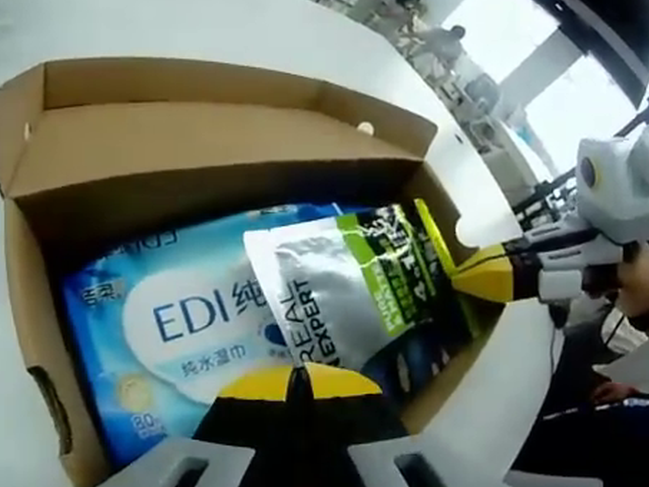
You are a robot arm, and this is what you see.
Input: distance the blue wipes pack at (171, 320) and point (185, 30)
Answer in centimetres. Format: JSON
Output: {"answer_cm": 39.3}
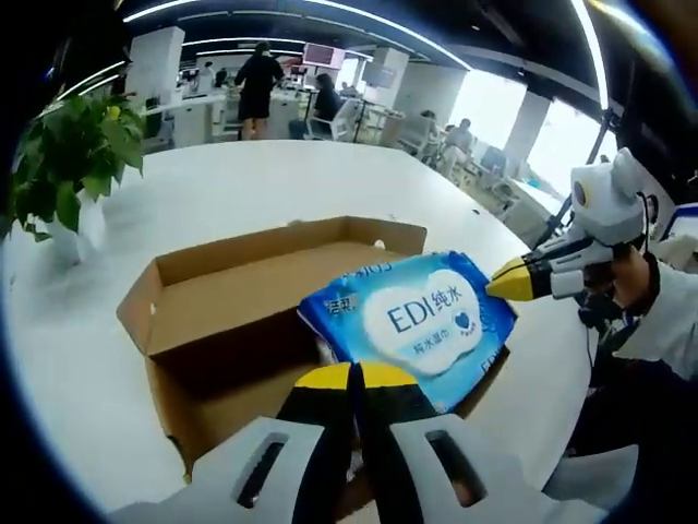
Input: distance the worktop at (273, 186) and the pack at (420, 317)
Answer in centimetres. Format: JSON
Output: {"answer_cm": 46.0}
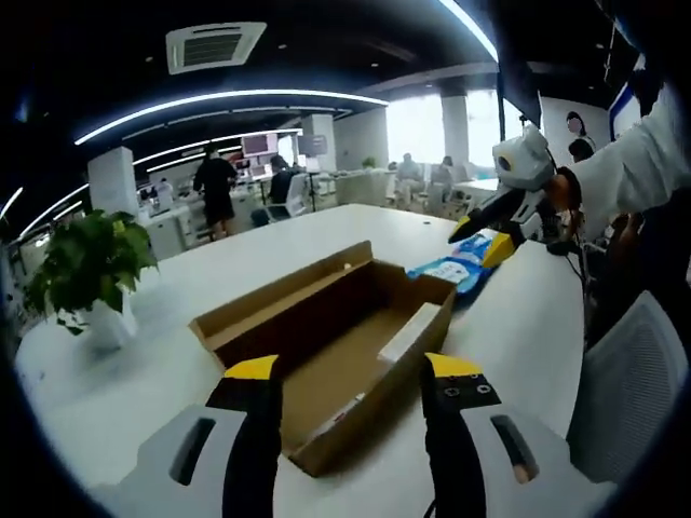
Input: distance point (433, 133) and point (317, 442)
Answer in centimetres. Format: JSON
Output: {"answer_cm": 545.4}
